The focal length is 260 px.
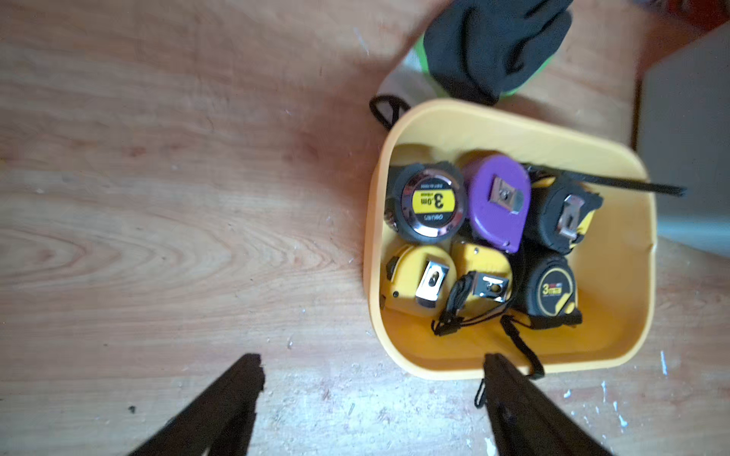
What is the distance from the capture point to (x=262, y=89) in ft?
0.657

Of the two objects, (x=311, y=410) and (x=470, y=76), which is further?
(x=470, y=76)

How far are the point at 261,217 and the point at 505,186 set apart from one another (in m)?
0.202

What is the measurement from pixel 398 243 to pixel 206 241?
0.488 feet

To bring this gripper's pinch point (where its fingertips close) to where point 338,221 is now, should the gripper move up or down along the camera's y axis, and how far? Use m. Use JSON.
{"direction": "up", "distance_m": 0.051}

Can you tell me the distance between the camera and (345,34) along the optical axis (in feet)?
0.725

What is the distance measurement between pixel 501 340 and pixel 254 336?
19.1 cm

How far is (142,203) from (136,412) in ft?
0.428

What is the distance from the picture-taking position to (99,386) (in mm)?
164

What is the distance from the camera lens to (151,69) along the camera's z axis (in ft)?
0.593

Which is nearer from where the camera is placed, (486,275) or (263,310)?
(263,310)

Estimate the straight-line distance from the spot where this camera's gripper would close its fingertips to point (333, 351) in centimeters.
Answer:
12.3

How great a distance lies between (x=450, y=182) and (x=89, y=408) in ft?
0.926

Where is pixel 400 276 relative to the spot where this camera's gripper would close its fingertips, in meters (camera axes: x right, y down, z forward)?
(0.027, -0.011, 0.104)

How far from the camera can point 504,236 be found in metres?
0.219

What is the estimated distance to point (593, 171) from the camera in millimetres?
238

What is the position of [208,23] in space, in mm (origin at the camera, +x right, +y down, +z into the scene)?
(-119, -140, 192)

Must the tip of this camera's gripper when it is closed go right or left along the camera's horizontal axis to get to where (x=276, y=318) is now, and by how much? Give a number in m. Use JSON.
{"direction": "left", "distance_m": 0.069}

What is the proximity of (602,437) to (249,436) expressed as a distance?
0.388 metres

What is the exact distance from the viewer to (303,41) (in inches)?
8.29

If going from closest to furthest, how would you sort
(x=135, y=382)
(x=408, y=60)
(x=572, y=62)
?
1. (x=135, y=382)
2. (x=408, y=60)
3. (x=572, y=62)

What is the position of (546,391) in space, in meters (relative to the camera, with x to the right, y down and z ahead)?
(0.185, 0.163, 0.263)

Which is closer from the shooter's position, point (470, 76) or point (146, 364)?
point (146, 364)

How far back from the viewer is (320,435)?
0.200m

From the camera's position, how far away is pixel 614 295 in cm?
23.4

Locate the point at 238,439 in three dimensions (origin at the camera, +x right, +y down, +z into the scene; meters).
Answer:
(-0.041, 0.065, 0.082)

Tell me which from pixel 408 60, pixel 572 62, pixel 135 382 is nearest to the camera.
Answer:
pixel 135 382
